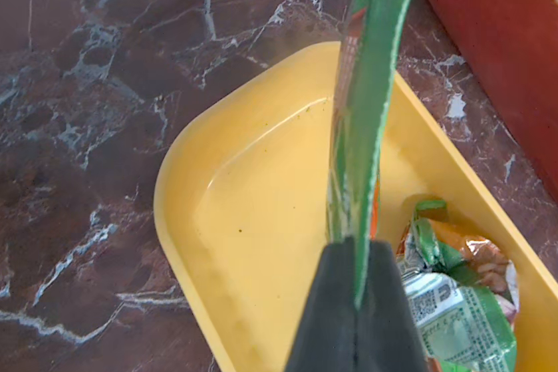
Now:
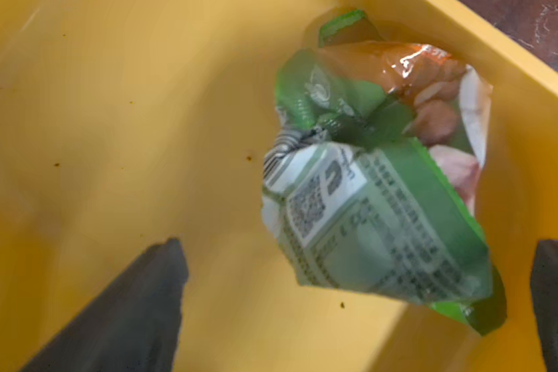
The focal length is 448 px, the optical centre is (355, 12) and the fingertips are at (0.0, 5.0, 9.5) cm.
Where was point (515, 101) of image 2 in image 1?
[529, 292]
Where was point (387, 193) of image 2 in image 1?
[472, 309]
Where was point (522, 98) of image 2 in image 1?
[533, 291]
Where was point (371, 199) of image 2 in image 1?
[464, 309]
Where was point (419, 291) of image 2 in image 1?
[481, 362]
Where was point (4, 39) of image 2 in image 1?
[238, 142]
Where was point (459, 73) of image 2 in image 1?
[504, 262]
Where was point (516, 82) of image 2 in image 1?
[532, 280]
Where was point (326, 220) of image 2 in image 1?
[436, 314]
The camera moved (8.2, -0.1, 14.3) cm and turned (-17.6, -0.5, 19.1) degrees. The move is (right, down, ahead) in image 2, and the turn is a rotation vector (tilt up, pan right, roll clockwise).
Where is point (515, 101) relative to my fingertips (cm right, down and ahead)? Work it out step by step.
Match in image 1: (529, 292)
Lens distortion: small, but non-square pixels can throw off triangulation
Estimated depth ≈ 14.6 cm
Right of the camera ≈ 5.2 cm
Down from the camera ≈ 2.7 cm
From the fingertips = (right, down, depth) − fingertips = (5.2, 2.7, 14.6) − (0.0, 5.0, 9.5) = (5.2, -2.3, 5.1) cm
Between the fingers? no
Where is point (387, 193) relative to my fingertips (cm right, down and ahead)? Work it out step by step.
Match in image 1: (472, 309)
Lens distortion: small
With the camera's turn undone = (472, 309) rotated by (17.6, 0.5, -19.1) degrees = (521, 97)
Parallax in x = 521 − 387 = 134 px
Pixels from centre = 521 − 355 = 166 px
Depth = (focal length × move right − pixels from centre × move ahead) ÷ parallax = (448 × 8.2 − 166 × 14.3) ÷ 134 = (3673.6 − 2373.8) ÷ 134 = 1299.8 ÷ 134 = 9.7 cm
Right of the camera ≈ 0.7 cm
Down from the camera ≈ 3.7 cm
From the fingertips = (right, down, depth) − fingertips = (0.7, 3.7, 9.7) − (0.0, 5.0, 9.5) = (0.7, -1.3, 0.2) cm
Between the fingers? maybe
